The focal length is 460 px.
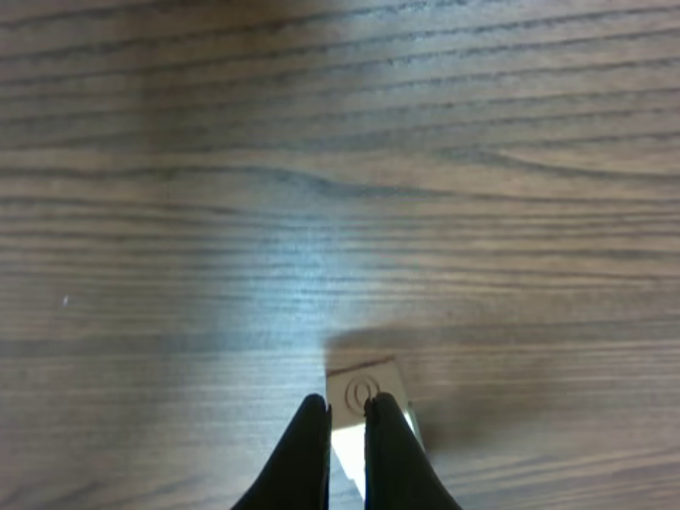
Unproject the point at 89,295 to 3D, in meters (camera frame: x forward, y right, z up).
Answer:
(0.164, -0.089, -0.014)

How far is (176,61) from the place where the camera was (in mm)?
126

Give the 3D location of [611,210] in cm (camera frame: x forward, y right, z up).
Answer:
(16.1, 9.6, 1.6)

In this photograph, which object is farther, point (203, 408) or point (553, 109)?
point (203, 408)

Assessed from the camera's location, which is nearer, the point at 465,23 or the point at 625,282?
the point at 465,23

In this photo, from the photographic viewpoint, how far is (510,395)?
0.21 metres

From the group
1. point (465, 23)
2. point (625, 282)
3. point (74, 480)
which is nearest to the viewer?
point (465, 23)

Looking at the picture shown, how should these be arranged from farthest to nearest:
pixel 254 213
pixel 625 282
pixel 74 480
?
pixel 74 480, pixel 625 282, pixel 254 213

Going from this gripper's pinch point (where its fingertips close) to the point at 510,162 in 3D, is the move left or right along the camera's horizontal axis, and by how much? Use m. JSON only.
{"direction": "right", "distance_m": 0.056}

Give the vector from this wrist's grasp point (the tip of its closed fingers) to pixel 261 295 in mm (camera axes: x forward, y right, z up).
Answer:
(75, -28, 19)

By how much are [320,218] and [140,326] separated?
0.265ft

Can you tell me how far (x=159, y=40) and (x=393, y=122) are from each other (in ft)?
0.23

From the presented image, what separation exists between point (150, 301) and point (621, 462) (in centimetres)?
25.4

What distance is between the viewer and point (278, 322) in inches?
6.98

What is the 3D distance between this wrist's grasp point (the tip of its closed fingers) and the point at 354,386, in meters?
0.10

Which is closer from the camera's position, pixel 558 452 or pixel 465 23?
pixel 465 23

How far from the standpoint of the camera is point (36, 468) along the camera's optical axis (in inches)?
8.35

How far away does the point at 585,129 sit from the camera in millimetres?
145

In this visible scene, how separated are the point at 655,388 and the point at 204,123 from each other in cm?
23.0

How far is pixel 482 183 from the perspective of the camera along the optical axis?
152 mm

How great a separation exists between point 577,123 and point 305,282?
0.342ft

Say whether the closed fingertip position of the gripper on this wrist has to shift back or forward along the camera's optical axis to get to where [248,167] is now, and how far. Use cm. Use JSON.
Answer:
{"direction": "forward", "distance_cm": 4.8}

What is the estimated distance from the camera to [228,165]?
5.61 inches

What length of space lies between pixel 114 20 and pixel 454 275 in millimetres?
133

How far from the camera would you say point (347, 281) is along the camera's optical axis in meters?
0.17

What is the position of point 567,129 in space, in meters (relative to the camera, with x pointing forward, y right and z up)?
(0.145, 0.072, 0.040)

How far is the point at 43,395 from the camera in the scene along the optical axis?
188 mm
